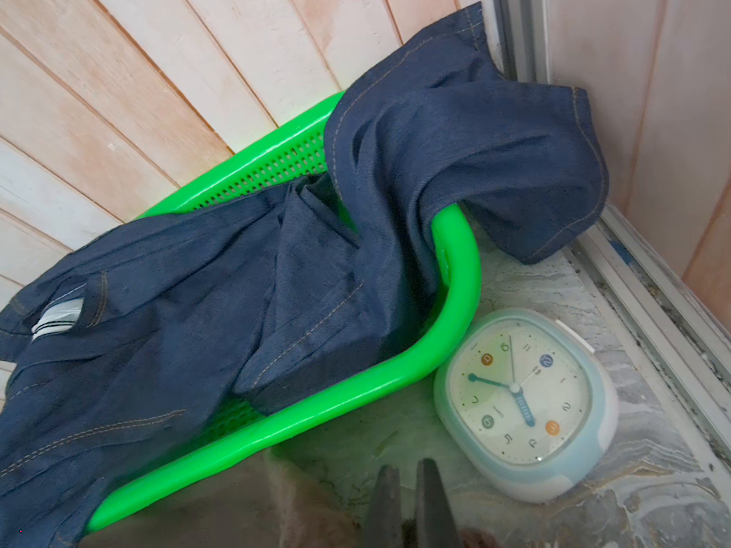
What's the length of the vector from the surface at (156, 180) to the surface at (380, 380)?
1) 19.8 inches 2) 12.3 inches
2) 12.3 inches
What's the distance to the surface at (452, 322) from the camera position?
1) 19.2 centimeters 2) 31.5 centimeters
1) 19.2 centimeters
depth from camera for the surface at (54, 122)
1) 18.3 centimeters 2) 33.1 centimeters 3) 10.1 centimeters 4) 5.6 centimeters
2) 33.1 centimeters
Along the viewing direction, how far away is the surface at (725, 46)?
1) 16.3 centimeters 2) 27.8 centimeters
1) 16.3 centimeters
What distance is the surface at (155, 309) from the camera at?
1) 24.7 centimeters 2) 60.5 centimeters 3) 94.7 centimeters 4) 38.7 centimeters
4) 38.7 centimeters
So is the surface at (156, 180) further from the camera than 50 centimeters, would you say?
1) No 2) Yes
1) No
